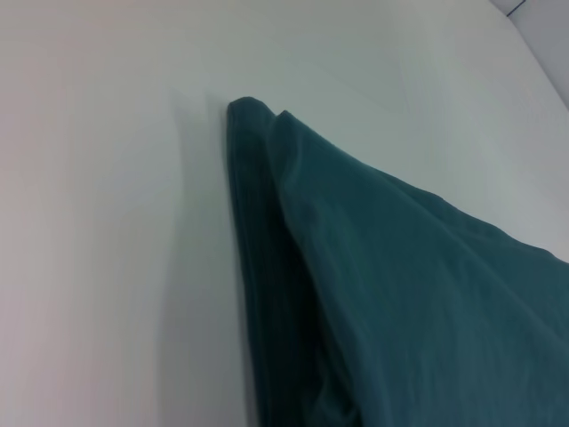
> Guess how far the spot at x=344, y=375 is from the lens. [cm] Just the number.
23.3
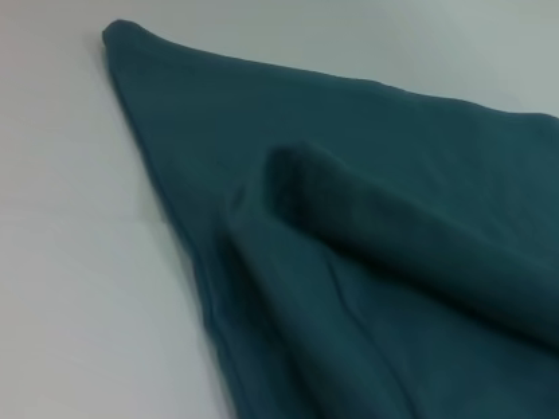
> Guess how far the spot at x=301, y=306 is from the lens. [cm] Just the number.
31.6
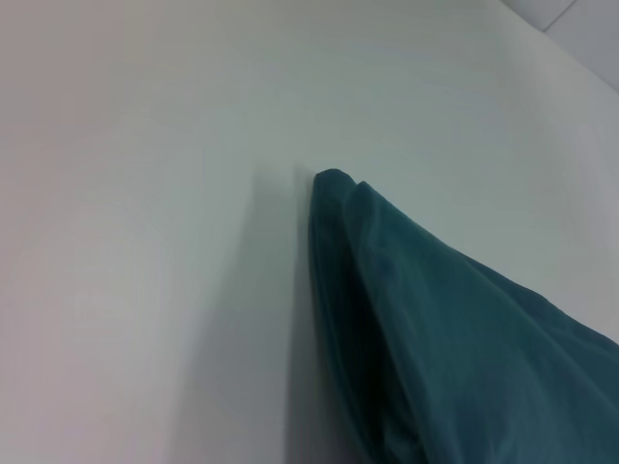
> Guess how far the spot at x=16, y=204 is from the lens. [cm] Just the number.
21.2
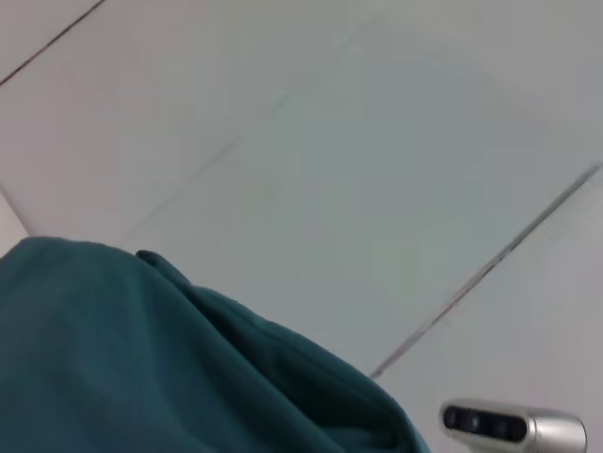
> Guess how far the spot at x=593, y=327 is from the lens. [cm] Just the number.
64.2
